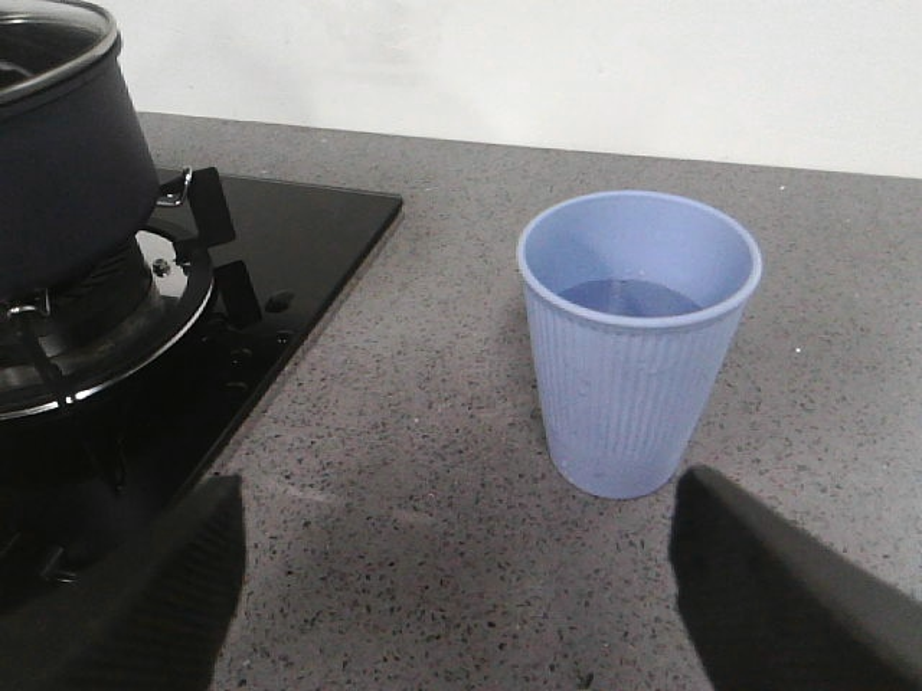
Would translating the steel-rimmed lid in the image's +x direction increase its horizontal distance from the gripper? nope
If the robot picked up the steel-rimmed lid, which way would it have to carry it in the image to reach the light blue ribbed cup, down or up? down
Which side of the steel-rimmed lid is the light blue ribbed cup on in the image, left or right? right
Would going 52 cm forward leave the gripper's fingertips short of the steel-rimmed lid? nope
